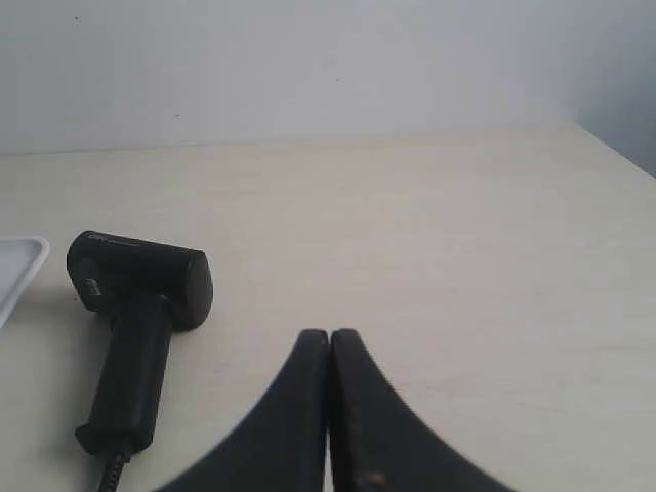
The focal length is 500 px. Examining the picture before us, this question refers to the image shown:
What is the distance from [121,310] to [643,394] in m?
0.357

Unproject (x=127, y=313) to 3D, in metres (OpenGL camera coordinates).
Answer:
(-0.136, -0.059, -0.348)

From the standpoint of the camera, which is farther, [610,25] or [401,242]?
[610,25]

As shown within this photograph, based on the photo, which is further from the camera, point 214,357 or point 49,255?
point 49,255

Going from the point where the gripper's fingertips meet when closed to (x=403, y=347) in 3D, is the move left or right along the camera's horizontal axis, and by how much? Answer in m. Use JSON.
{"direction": "right", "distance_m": 0.055}

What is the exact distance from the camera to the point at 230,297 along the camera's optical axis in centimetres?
42.3

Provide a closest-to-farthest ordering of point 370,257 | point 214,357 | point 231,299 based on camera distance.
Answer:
point 214,357 → point 231,299 → point 370,257

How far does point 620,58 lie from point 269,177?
493mm

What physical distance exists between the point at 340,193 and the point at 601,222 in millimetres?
270

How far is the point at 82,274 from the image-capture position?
1.219 feet

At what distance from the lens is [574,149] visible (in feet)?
2.194

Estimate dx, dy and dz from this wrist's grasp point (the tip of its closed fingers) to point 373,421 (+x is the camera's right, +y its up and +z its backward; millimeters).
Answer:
(6, 4, 42)

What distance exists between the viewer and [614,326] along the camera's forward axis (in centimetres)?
39.2

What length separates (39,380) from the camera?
35.2 centimetres

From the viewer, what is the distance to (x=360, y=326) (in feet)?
1.290

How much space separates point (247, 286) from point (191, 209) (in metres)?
0.151

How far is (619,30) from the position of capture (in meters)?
0.654

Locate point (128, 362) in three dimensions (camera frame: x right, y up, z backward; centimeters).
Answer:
(-12.3, -8.4, -31.5)

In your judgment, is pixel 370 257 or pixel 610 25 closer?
pixel 370 257

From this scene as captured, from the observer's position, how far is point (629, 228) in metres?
0.507

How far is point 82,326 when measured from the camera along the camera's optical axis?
0.397 meters

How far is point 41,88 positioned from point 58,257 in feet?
0.894

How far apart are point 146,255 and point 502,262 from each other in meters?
0.306

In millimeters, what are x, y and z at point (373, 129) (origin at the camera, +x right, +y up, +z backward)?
(65, 135, -702)

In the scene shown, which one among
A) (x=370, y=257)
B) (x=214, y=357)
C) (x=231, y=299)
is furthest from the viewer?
(x=370, y=257)

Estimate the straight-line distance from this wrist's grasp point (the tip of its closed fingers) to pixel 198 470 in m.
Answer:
0.058

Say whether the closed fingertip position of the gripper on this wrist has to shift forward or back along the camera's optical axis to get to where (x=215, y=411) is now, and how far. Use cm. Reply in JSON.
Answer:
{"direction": "forward", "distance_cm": 21.1}
